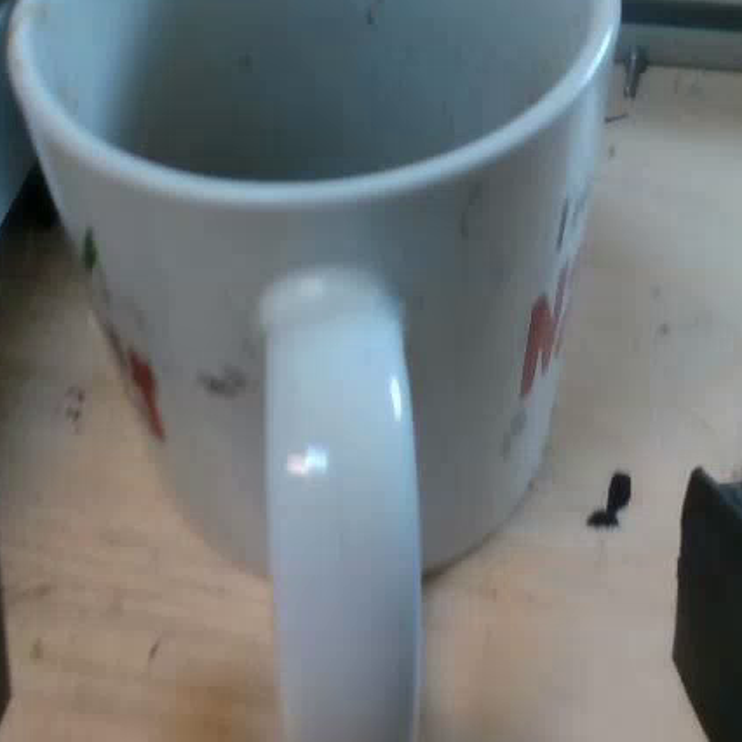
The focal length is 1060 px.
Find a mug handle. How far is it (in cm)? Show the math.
Position in the image: (340, 450)
Edge pixels: (269, 509), (417, 502)
Apparent size = √((417 - 269)² + (509 - 502)²) = 148 px
True size ≈ 1.6 cm
Depth = focal length · true size / apparent size = 1060 · 1.6 / 148 = 11.5 cm
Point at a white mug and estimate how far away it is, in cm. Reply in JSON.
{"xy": [317, 122], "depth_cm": 20.4}
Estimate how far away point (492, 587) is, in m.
0.195
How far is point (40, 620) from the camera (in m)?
0.195
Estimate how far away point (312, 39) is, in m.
0.191
